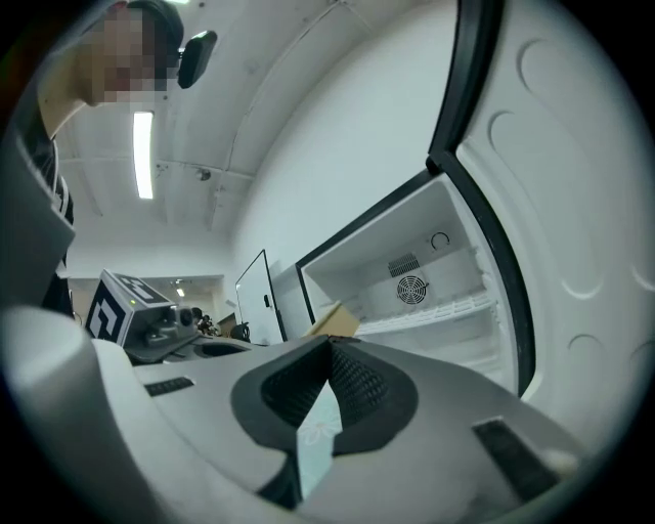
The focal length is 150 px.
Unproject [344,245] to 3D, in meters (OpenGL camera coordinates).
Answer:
(0.032, 0.032, -0.319)

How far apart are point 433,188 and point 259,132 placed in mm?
2120

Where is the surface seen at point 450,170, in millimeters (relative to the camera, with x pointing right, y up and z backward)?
(136, 101, -132)

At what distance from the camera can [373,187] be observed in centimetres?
75.8

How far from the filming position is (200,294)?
3.49 metres

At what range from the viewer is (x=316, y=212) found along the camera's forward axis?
3.465 ft

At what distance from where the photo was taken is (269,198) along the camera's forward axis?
5.232 feet

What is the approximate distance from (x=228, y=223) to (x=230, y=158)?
1.55 meters

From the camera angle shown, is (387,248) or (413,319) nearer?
(413,319)

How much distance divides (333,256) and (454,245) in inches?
12.01

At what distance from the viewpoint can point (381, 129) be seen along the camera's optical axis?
688 millimetres

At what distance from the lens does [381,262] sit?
46.6 centimetres

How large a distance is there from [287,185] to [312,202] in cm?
46.0

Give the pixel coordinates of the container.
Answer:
(336,321)

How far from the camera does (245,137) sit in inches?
56.21

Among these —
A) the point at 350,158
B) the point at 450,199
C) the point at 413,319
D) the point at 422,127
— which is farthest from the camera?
the point at 350,158

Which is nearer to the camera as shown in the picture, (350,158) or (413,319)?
(413,319)

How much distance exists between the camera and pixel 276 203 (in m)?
1.47
